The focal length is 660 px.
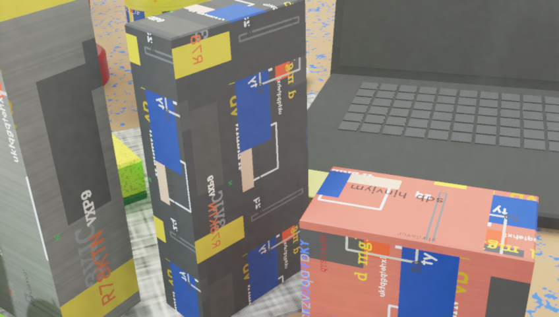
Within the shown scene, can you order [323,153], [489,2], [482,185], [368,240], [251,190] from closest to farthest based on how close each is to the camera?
[368,240], [251,190], [482,185], [323,153], [489,2]

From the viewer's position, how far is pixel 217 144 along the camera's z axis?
12.97 inches

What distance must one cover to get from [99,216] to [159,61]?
98 mm

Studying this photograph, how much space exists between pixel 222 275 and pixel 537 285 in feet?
0.63

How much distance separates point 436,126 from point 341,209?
275 millimetres

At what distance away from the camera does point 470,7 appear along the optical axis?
2.088ft

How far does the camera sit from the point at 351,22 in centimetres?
67.2

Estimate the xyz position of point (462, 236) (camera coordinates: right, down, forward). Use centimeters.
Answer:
(8.1, 3.4, 29.2)

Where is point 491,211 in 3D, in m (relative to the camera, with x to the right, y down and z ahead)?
(0.100, 0.025, 0.308)

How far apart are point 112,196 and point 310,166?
0.643ft

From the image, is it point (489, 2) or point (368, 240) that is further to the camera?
point (489, 2)

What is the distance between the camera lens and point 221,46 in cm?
31.1

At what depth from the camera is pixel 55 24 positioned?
0.978 feet

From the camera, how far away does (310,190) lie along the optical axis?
43.7 cm

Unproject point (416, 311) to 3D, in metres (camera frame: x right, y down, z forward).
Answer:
(0.064, 0.072, 0.309)

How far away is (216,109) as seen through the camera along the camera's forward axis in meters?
0.32

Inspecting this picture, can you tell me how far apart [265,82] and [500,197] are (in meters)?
0.13

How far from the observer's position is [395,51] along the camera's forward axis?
664 mm

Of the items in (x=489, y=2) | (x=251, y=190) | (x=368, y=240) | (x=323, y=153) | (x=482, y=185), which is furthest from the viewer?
(x=489, y=2)

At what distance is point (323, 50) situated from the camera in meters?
0.80

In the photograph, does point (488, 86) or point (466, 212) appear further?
point (488, 86)

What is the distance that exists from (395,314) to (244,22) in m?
0.16
